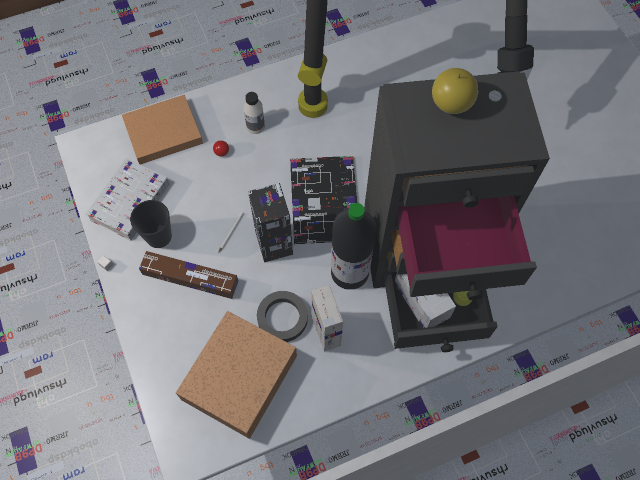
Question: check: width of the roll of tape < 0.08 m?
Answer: No

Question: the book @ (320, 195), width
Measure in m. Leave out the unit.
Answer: 0.15

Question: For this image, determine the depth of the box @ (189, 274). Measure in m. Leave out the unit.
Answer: 1.61

